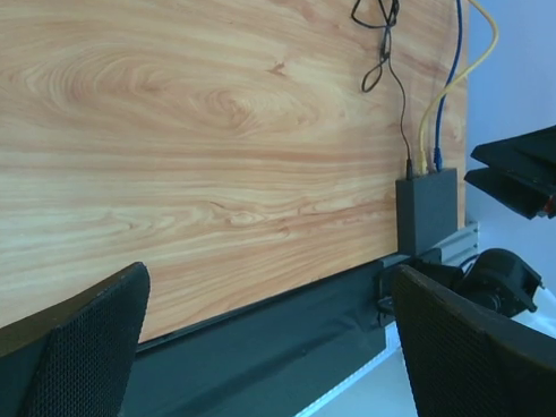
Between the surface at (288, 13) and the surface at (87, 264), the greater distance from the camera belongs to the surface at (288, 13).
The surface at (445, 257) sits 29 inches from the camera.
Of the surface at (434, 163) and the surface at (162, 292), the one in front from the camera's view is the surface at (162, 292).
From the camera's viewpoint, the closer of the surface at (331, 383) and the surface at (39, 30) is the surface at (39, 30).
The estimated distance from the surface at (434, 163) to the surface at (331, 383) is 14 inches.
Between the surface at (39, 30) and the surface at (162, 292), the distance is 7 inches.
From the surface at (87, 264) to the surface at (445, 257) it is 24 inches.
